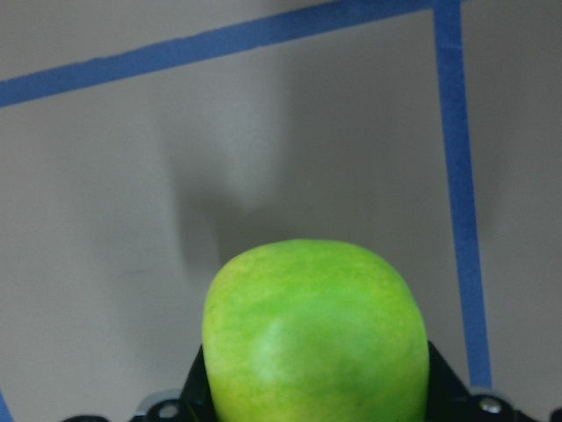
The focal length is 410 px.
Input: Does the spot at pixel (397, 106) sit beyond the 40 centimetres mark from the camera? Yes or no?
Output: No.
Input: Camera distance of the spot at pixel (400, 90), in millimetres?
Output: 159 millimetres.
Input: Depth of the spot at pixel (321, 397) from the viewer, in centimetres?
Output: 13.0 centimetres.
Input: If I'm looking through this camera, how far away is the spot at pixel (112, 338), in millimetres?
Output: 195 millimetres.
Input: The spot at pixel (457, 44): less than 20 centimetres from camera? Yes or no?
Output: Yes.
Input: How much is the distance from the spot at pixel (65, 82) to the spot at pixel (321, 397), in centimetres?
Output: 15.4 centimetres.
